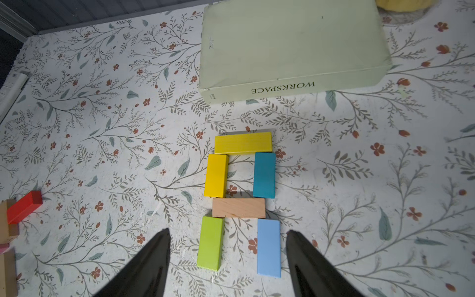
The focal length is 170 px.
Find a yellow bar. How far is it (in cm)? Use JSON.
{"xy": [243, 142], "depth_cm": 26.1}
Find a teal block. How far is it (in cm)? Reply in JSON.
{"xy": [264, 174], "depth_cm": 24.0}
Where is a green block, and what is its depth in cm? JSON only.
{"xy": [210, 242], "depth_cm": 23.0}
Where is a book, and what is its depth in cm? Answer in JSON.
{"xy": [290, 43], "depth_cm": 25.9}
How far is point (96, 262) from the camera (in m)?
0.27
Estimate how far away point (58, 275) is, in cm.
28.0
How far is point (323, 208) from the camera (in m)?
0.22
